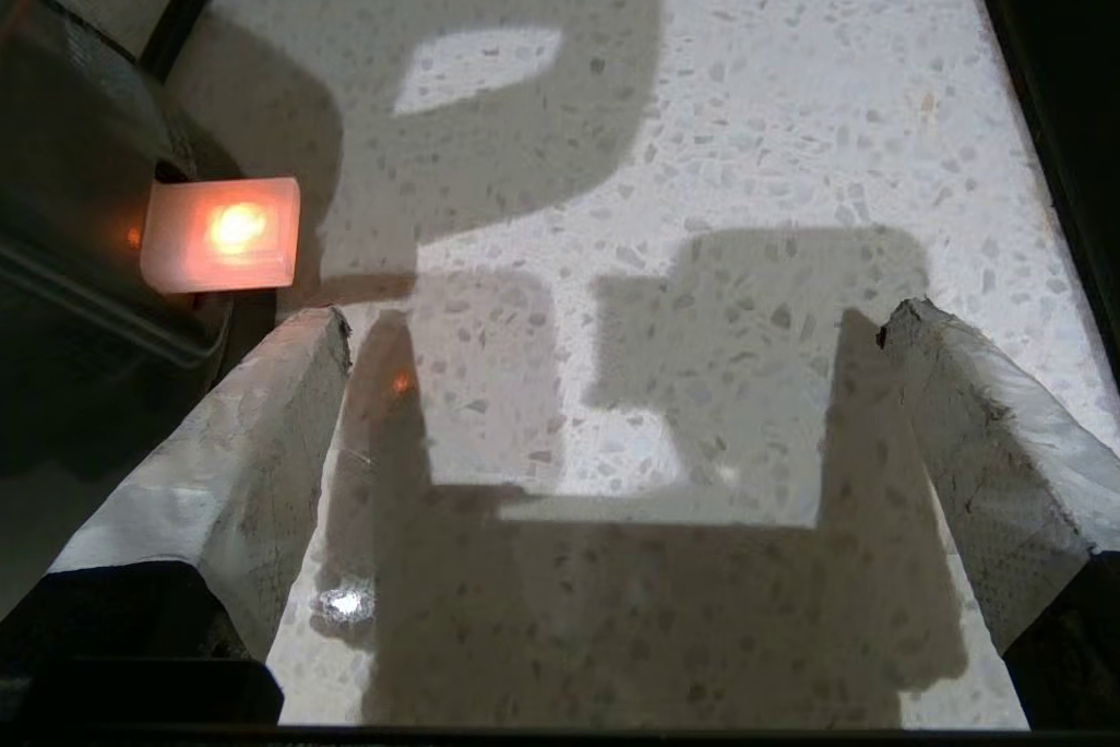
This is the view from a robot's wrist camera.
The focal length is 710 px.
breadth of the glowing orange switch: 1 inch
depth at the glowing orange switch: 4 inches
